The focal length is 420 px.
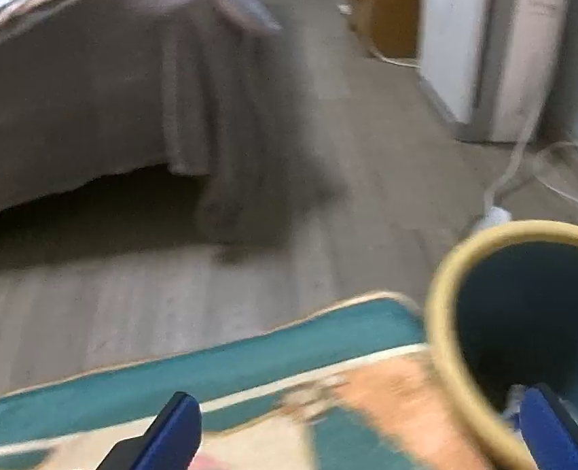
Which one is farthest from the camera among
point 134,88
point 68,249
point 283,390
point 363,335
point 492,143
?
point 492,143

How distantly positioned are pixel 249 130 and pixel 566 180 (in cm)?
72.4

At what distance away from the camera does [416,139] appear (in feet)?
3.226

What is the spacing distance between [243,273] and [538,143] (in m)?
0.822

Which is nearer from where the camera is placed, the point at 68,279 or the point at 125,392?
the point at 125,392

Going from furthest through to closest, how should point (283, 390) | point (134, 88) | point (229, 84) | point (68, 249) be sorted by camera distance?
point (68, 249) → point (229, 84) → point (134, 88) → point (283, 390)

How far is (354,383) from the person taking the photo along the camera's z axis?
0.921 feet

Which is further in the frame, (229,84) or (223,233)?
(223,233)

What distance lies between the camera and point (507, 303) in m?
0.390

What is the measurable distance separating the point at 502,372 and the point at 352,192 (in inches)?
19.27

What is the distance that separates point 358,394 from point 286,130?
2.854ft

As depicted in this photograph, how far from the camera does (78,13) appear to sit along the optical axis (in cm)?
55.6

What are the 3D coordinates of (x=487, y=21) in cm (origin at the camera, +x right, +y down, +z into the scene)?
(40.5, -48.2, 75.6)

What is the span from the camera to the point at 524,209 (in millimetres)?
762

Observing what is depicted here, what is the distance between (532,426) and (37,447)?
0.346 m

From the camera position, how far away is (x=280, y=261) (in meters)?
0.719

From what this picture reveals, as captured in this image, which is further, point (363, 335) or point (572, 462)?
point (363, 335)

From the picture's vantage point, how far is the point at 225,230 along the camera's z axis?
76.8cm

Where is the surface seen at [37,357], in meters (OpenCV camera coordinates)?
(-0.449, 0.193, 0.615)

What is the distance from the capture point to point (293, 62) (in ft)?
4.813

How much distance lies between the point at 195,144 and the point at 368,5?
104.6 centimetres

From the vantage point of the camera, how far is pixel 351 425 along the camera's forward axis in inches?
10.22

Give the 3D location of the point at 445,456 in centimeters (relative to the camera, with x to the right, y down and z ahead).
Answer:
(9.9, 14.4, 23.1)
